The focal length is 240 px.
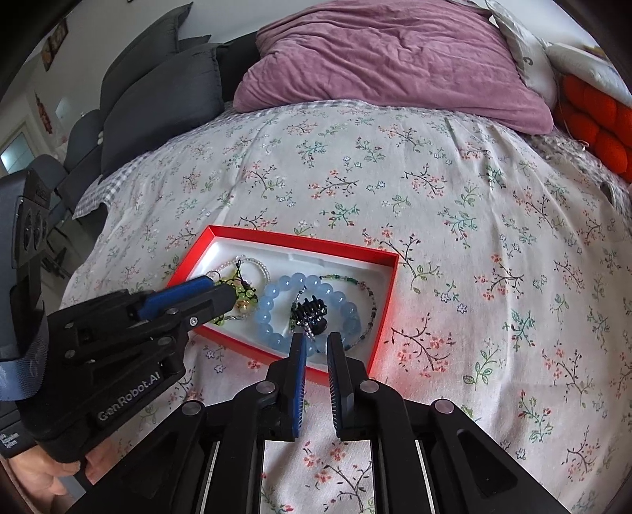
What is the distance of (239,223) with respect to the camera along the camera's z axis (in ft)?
0.930

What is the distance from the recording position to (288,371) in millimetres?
90

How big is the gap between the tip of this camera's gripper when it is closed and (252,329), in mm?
63

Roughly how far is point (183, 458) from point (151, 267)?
1.017 feet

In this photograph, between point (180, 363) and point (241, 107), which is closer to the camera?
point (180, 363)

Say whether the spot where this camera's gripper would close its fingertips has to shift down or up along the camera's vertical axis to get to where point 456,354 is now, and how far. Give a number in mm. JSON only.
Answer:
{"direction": "down", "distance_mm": 23}

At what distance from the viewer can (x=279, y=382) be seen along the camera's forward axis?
0.085 m

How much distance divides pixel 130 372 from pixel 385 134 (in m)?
0.376

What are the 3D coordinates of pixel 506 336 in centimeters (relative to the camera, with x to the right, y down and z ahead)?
(16.2, 4.9, 15.6)

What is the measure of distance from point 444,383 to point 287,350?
0.118 metres

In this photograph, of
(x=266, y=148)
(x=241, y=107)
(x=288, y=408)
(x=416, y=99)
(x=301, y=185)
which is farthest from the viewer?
(x=241, y=107)

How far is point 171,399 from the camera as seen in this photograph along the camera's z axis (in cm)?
17.9

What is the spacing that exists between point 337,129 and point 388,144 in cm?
8.6

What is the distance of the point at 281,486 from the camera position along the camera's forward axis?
0.422ft

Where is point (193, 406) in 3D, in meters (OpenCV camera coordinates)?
(-0.041, 0.042, 0.065)

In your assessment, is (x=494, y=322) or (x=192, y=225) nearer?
(x=494, y=322)

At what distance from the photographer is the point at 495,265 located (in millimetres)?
191

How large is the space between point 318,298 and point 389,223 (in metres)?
0.121

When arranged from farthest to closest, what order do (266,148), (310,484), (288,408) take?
(266,148)
(310,484)
(288,408)

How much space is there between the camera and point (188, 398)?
17.9 cm

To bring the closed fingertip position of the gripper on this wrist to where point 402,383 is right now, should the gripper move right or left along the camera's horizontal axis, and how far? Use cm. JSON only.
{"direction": "right", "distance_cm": 6.2}

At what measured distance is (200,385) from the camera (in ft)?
0.604

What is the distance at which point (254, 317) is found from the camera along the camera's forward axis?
0.574ft

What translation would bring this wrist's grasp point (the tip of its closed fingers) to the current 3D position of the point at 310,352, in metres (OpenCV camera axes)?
(-0.005, 0.011, 0.021)

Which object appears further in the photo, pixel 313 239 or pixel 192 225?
pixel 192 225

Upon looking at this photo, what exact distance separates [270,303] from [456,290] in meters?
0.160

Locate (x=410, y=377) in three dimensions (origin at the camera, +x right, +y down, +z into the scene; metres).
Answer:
(0.070, 0.075, 0.163)
